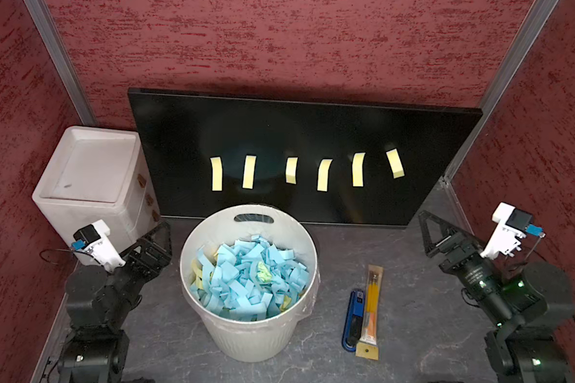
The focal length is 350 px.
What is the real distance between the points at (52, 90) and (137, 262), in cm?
62.3
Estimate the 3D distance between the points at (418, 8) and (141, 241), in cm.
82.7
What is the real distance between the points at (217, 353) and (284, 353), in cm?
16.3
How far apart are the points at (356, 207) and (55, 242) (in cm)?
84.7
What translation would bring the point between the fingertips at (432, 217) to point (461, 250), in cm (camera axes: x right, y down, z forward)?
0.4, 4.7, -8.8
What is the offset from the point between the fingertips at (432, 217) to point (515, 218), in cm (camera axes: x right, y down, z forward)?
8.0, -0.3, -9.7
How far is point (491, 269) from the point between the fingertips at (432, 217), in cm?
12.8
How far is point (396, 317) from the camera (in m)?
0.907
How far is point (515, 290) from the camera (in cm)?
47.0
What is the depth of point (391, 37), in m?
0.899
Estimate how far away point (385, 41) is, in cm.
91.1
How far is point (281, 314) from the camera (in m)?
0.601
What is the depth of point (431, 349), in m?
0.857
